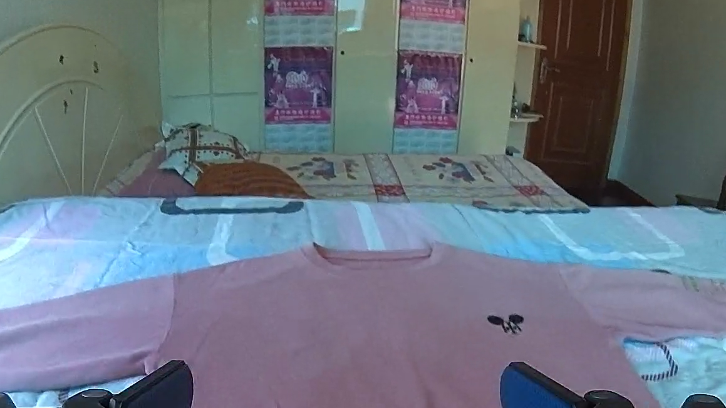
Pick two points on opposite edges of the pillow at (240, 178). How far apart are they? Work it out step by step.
True size ≈ 33.3 cm
Endpoints: (199, 177), (296, 180)
Apparent size = √((296 - 199)² + (180 - 177)²) = 97 px
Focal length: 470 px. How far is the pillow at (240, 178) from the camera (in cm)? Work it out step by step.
Depth = focal length × true size / apparent size = 470 × 33.3 / 97 = 161.4 cm
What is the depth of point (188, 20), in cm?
218.3
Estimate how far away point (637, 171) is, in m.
3.068
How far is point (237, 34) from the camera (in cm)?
226.1
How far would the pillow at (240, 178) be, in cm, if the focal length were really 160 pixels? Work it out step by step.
Depth = focal length × true size / apparent size = 160 × 33.3 / 97 = 54.9 cm
